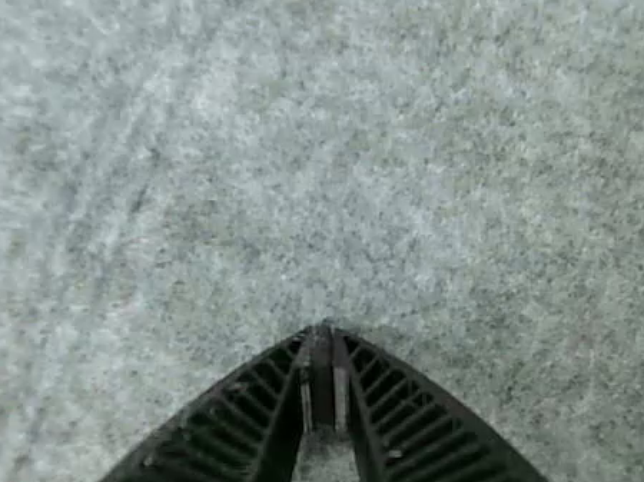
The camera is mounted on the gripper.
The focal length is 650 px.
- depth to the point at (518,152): 118 mm
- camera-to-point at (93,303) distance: 122 mm
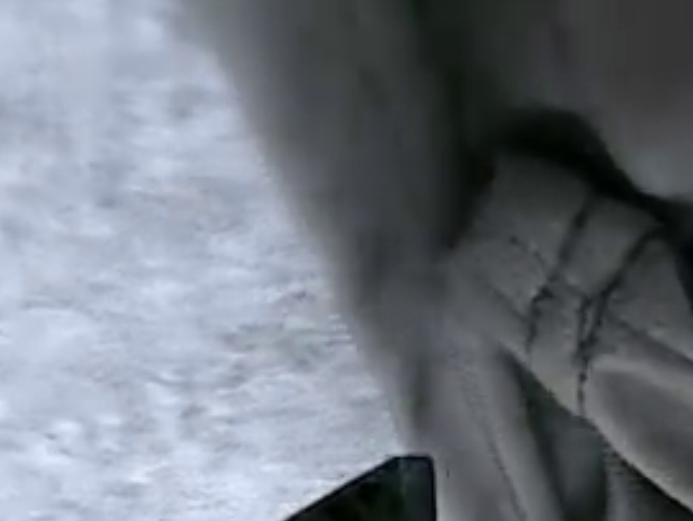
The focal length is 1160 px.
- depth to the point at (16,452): 153 mm
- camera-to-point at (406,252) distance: 124 mm
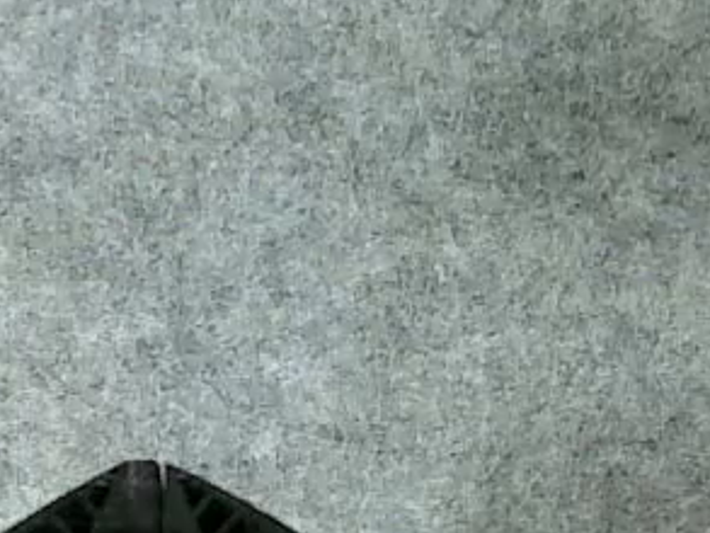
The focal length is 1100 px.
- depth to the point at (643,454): 215 mm
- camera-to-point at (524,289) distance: 211 mm
